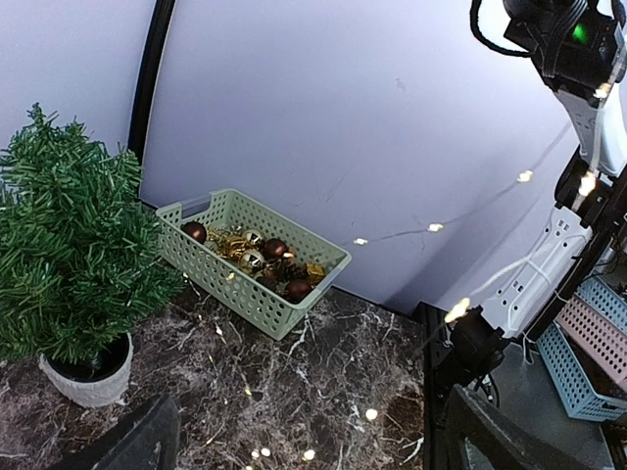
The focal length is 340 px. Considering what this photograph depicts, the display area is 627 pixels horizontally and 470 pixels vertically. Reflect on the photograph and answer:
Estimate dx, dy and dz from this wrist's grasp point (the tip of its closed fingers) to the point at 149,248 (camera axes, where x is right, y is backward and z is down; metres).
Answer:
(-0.120, -0.143, -0.045)

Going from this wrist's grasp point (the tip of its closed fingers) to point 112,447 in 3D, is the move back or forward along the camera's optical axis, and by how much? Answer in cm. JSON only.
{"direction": "back", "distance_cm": 3.6}

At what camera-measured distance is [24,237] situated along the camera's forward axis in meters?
0.163

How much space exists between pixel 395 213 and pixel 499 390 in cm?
39.8

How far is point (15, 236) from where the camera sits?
0.522ft

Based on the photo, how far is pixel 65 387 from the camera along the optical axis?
0.839 ft

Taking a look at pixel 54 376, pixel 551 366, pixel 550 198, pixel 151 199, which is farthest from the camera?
pixel 151 199

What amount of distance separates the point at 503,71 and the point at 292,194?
0.468m

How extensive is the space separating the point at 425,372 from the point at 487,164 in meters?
0.386

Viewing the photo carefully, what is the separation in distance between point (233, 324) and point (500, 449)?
0.457 metres

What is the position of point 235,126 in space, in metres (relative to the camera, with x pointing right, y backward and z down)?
(-0.140, -0.639, -0.219)

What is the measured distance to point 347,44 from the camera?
521 millimetres

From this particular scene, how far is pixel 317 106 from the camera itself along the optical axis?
0.583 meters

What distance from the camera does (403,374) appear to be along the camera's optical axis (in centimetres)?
49.5

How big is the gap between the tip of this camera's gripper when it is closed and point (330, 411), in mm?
355

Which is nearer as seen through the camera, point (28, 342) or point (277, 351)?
point (28, 342)

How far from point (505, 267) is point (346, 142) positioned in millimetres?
415

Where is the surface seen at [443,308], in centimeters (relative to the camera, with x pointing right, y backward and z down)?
(30.5, -69.1, 16.1)

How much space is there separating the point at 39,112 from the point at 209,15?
20.19 inches

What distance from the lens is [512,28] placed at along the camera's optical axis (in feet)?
0.612

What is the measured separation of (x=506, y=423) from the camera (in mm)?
64

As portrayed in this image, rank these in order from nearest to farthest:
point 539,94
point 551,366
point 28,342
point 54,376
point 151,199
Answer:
point 28,342 < point 54,376 < point 539,94 < point 551,366 < point 151,199

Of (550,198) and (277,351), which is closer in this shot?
(277,351)

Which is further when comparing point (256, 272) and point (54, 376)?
point (256, 272)

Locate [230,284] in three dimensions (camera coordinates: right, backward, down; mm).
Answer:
(-110, -482, 70)

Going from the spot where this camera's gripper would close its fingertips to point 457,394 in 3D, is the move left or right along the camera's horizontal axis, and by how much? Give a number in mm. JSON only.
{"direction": "right", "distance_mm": 43}

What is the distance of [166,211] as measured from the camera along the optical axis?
0.531m
